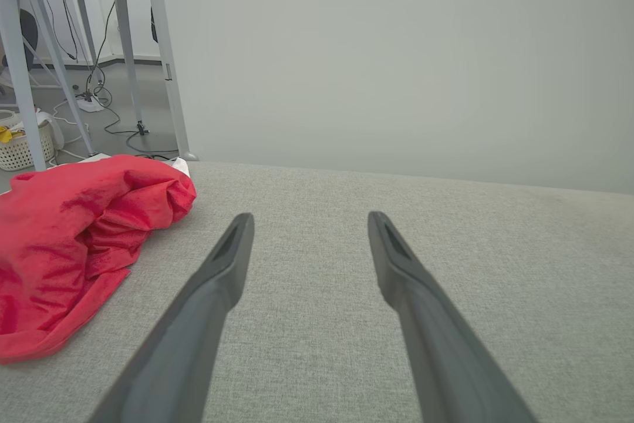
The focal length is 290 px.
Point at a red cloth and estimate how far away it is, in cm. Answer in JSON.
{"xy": [48, 251], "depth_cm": 19.0}
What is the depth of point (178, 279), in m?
0.243
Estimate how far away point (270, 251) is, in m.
0.273
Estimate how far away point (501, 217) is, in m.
0.341
